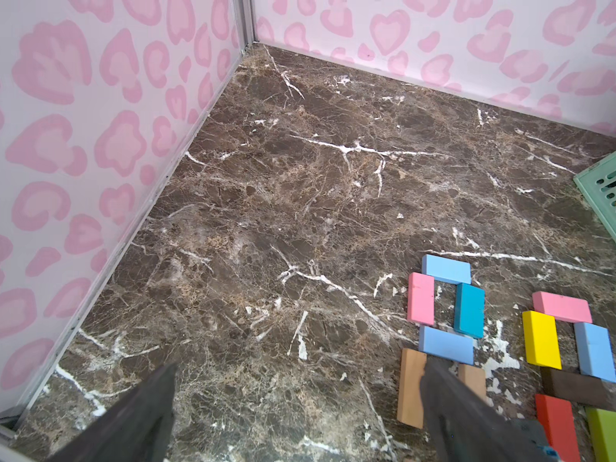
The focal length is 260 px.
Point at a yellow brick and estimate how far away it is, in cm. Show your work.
Pixel: (539, 324)
Opposite edges: (525, 342), (557, 338)
Size in the image = √((557 - 525)² + (342 - 338)²) = 32 px
Actual size ≈ 3.9 cm
Distance from the camera = focal length · actual size / size in the image = 260 · 3.9 / 32 = 31.7 cm
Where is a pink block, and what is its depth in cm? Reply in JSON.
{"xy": [567, 308], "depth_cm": 34.0}
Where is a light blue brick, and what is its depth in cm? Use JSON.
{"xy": [593, 335], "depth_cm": 32.6}
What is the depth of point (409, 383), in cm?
30.2
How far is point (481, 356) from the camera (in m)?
0.329
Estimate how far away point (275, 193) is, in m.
0.414
